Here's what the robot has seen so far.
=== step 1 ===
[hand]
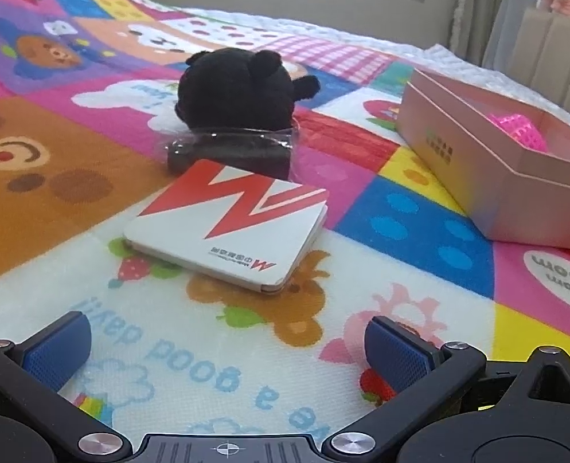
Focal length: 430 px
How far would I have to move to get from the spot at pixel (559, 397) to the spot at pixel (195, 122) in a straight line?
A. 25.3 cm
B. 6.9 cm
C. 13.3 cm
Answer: A
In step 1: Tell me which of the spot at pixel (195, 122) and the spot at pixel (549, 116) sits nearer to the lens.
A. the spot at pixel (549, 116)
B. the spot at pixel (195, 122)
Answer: B
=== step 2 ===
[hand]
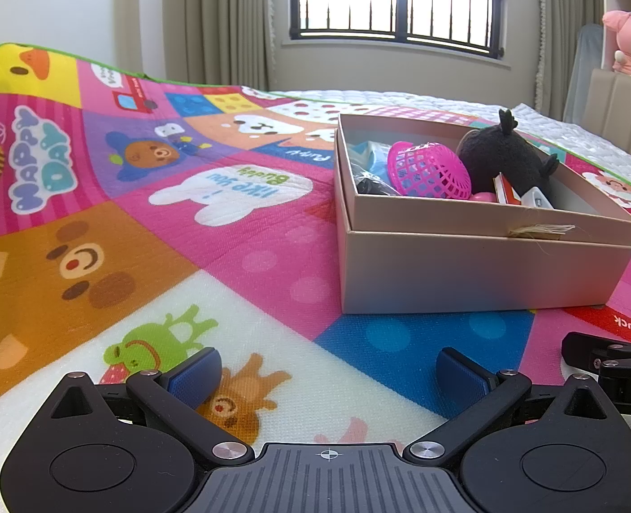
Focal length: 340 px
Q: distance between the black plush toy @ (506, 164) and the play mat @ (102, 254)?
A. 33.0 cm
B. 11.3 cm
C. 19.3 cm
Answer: A
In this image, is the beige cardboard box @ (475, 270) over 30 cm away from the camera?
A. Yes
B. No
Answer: B
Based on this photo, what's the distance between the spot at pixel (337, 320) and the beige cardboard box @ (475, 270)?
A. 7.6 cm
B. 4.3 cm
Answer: A
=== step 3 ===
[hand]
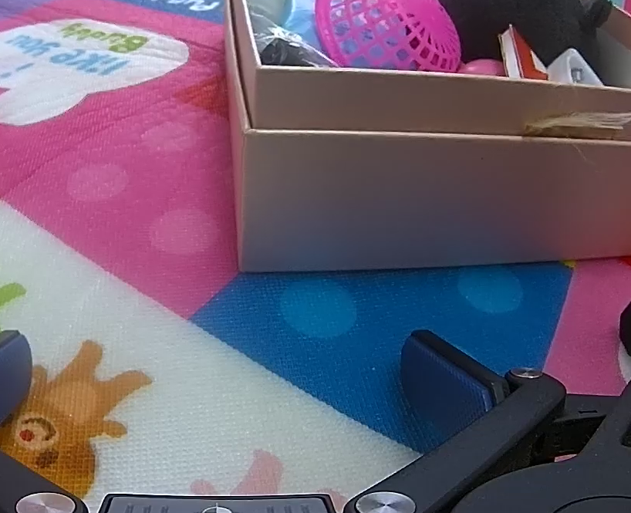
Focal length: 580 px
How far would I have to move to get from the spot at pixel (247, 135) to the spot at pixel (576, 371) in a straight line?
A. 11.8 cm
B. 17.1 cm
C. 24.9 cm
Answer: A
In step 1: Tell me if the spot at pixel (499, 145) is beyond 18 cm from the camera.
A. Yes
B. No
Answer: A
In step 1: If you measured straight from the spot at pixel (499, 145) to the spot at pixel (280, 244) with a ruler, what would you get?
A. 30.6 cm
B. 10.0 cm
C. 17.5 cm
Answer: C
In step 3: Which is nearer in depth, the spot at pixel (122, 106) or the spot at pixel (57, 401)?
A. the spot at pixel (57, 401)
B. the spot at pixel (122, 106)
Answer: A
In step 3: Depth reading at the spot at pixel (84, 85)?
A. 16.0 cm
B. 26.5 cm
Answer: B
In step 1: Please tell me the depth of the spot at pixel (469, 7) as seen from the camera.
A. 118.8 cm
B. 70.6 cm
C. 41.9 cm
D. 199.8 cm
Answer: D
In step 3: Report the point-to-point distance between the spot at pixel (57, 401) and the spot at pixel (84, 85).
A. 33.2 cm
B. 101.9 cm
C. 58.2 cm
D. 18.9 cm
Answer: D
